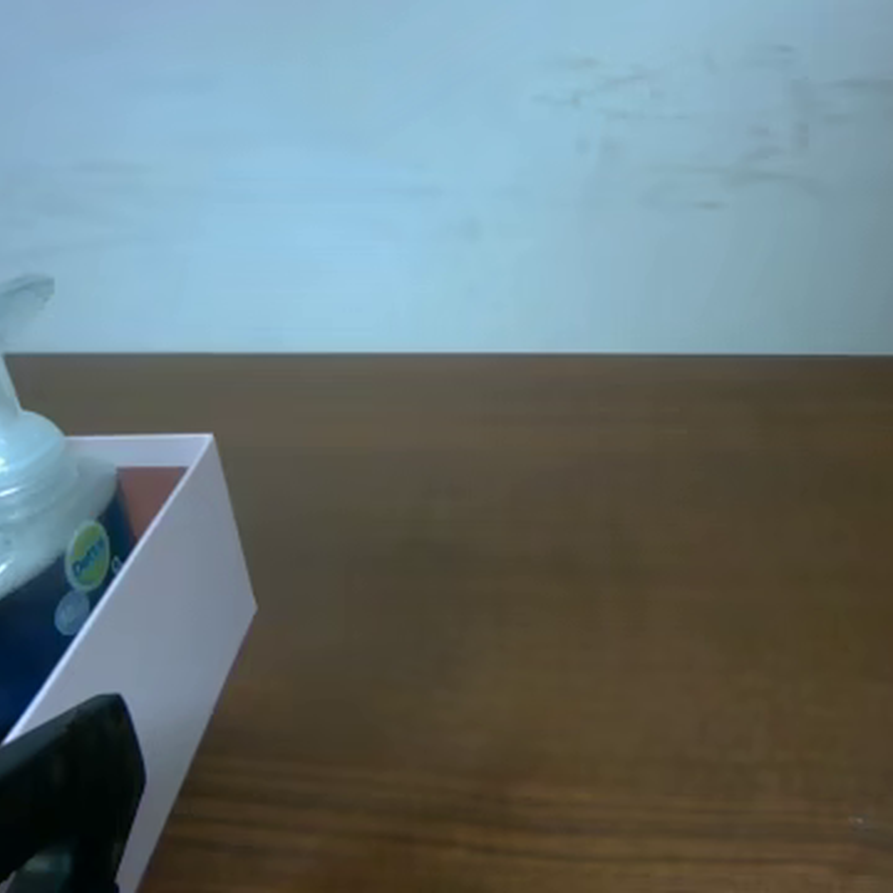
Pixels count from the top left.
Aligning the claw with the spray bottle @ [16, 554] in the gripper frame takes 15.8 centimeters to the left and 6.3 centimeters down.
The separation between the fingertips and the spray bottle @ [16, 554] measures 21.9 centimeters.
